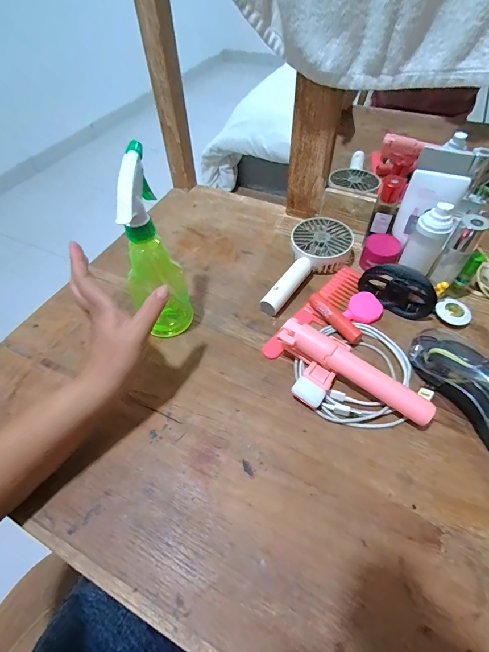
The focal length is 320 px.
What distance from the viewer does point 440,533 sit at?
296 mm

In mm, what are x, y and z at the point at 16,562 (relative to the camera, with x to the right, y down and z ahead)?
(-365, 378, 517)

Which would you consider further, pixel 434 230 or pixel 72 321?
pixel 72 321

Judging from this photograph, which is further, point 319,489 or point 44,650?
point 44,650

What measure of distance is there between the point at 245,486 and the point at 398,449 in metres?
0.166

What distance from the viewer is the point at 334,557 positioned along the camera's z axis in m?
0.284

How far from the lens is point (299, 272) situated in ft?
1.542

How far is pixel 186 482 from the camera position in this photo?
0.328 m

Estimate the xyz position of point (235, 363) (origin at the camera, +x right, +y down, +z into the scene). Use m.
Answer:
(-0.011, 0.047, 0.411)

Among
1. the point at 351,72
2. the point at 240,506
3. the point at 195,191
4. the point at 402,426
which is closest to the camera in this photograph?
the point at 240,506

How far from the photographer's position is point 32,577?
52.1 centimetres

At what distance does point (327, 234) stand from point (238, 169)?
1.121 meters

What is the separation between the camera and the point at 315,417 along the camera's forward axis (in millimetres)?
367

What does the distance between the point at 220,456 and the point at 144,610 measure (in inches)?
5.36

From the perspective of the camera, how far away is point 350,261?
0.523 m

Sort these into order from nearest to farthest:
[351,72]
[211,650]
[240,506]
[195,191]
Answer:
[211,650]
[240,506]
[351,72]
[195,191]

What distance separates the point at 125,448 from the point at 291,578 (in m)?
0.202

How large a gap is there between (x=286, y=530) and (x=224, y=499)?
65 millimetres

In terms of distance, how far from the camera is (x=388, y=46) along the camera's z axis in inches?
14.20

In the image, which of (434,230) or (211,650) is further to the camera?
(434,230)

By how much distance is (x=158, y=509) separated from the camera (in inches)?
12.39

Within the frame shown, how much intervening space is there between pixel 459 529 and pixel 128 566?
301mm

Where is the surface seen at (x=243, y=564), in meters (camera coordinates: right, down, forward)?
(-0.001, 0.210, 0.286)
